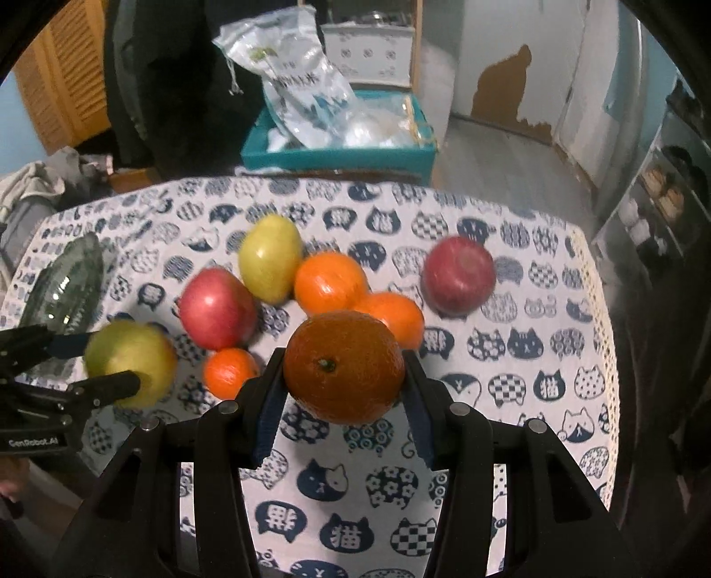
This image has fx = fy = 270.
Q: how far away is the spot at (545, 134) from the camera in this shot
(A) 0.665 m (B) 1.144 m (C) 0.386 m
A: (B)
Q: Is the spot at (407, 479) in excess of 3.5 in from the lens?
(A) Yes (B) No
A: (A)
